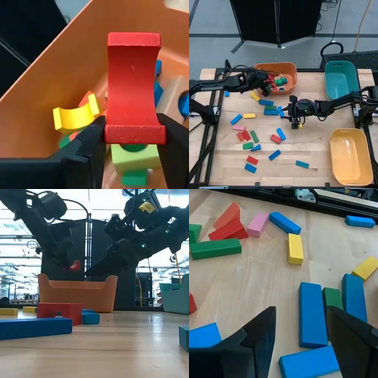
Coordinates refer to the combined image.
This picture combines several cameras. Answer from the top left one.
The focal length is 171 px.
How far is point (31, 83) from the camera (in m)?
0.20
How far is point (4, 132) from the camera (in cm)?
17.7
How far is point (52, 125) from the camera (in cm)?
23.9
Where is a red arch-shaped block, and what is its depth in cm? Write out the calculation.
Pixel: (133, 83)
Endpoints: (135, 32), (135, 143)
Size in pixels = 143 - 32 = 111 px
Real size ~ 5.7 cm
Distance = focal length * real size / size in pixels = 171 * 5.7 / 111 = 8.8 cm
